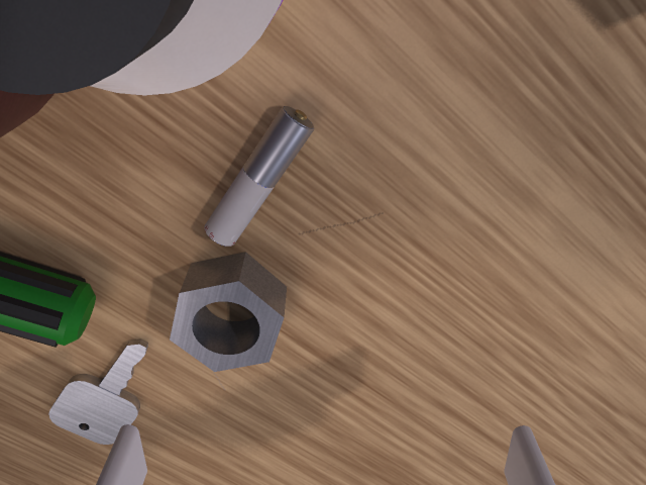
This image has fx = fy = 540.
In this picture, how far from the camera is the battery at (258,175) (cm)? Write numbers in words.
Fifteen centimetres
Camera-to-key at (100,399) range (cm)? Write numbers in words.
Twenty centimetres
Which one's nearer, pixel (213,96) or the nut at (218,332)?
Pixel (213,96)
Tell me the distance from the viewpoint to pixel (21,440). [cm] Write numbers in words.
Twenty-two centimetres
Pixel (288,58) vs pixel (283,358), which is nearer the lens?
Pixel (288,58)
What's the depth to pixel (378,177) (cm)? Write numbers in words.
Sixteen centimetres
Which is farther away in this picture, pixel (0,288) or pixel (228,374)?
Pixel (228,374)
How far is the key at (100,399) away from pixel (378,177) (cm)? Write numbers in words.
Thirteen centimetres
